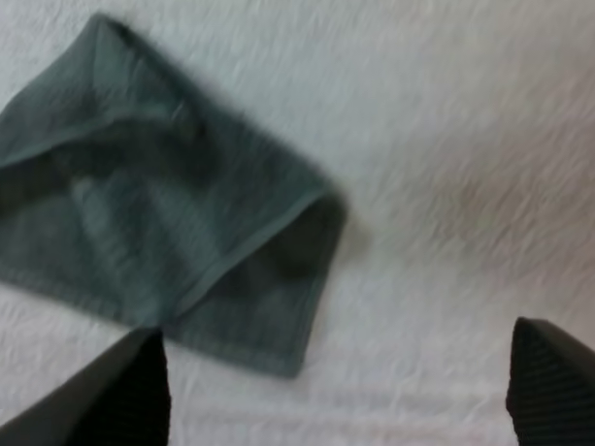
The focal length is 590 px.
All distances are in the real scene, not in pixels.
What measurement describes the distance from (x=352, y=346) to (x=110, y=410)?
261 mm

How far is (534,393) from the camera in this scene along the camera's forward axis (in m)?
0.10

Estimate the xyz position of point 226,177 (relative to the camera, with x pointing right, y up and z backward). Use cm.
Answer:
(-4.4, 2.8, -37.0)

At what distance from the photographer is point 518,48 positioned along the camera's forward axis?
1.096 ft

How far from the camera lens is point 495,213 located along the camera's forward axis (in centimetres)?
32.6

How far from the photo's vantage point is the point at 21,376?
1.296 ft

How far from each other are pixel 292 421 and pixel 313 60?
0.21 m

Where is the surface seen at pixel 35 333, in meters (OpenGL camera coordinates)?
(-0.173, -0.073, -0.395)

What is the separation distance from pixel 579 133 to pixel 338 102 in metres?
0.14

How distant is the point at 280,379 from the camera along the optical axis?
0.34 metres

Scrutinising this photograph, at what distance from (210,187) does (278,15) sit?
0.11 meters

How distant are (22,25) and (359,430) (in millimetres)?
356

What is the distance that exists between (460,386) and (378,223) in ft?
0.33

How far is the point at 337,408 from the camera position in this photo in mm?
334

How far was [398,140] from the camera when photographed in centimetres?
34.4

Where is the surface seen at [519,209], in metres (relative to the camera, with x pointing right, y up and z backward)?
(0.122, 0.007, -0.323)

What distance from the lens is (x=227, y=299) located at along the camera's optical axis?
362 millimetres

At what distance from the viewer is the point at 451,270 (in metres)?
0.33
